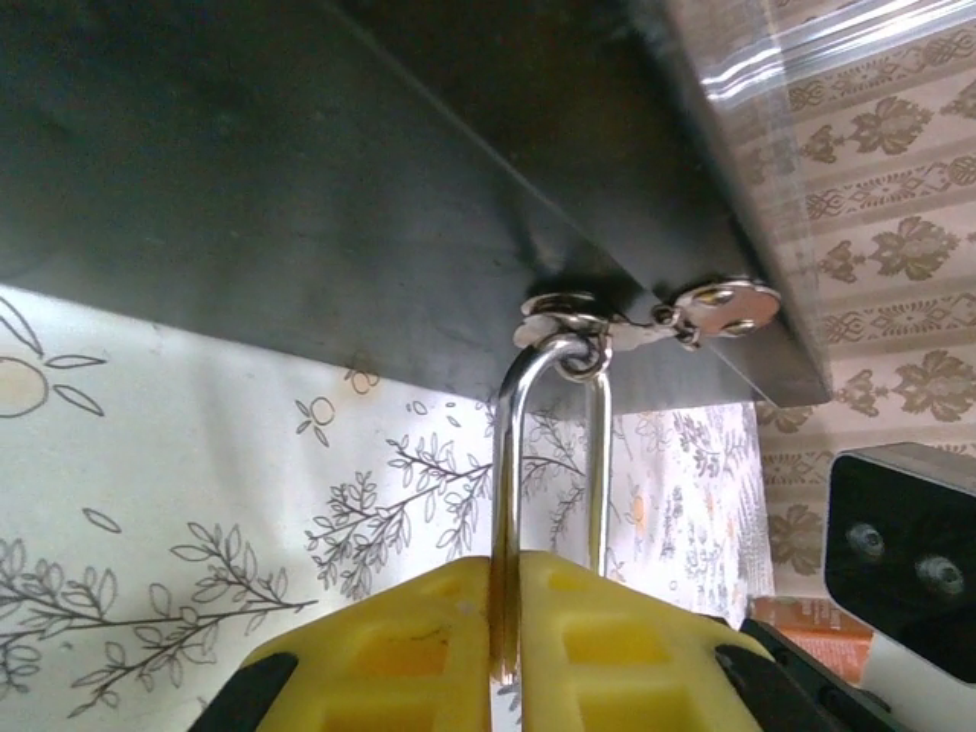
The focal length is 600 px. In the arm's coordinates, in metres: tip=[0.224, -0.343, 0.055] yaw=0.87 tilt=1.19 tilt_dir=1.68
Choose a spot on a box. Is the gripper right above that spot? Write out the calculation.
Box: at (307, 170)
Going straight down, the gripper lands at: (322, 578)
Error right in the image ≈ -0.052 m
Error up in the image ≈ 0.041 m
Image right, in the arm's axes = (cos(yaw), sin(yaw)) = (cos(0.87), sin(0.87)) = (0.645, 0.764)
Image up, in the arm's axes = (-sin(yaw), cos(yaw)) = (-0.764, 0.645)
Move = error right × image right + error up × image up = -0.052 × (0.645, 0.764) + 0.041 × (-0.764, 0.645) = (-0.065, -0.013) m
Target = tip + move = (0.224, -0.343) + (-0.065, -0.013) = (0.159, -0.356) m
Length of the move = √((-0.065)² + (-0.013)²) = 0.066 m
Lined up (within 0.02 m)? 0.066 ≥ 0.02, so no
